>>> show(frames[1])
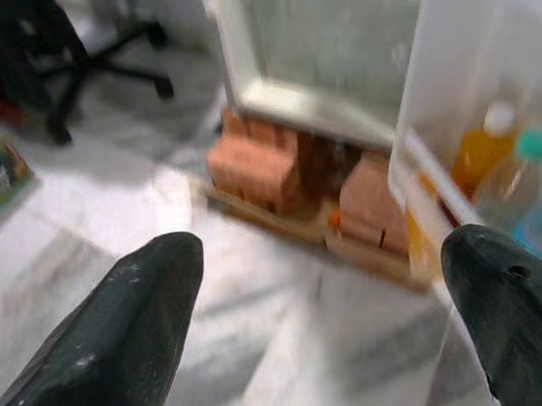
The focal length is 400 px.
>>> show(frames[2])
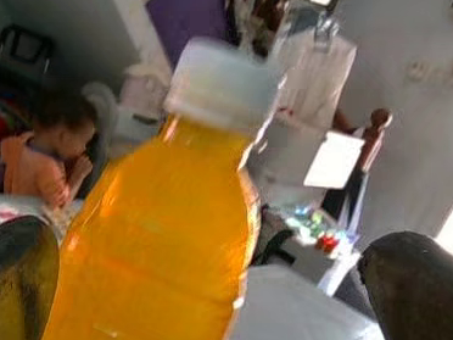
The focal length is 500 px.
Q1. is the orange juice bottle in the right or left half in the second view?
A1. Left

